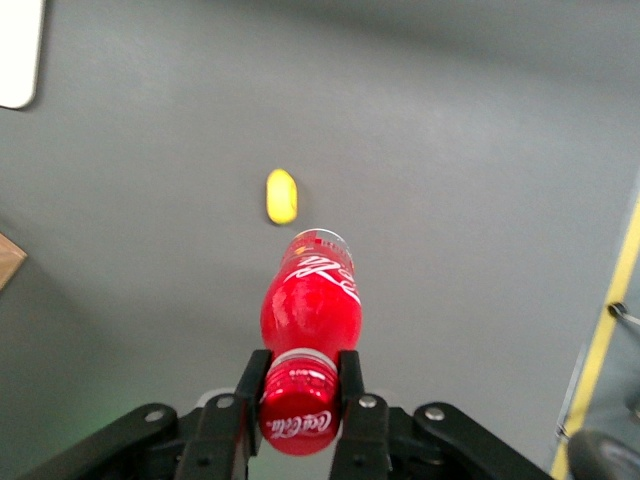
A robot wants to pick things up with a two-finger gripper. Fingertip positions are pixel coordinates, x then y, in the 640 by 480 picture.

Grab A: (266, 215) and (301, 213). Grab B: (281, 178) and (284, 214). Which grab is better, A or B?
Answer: A

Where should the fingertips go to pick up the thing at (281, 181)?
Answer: [[264, 197], [302, 195]]

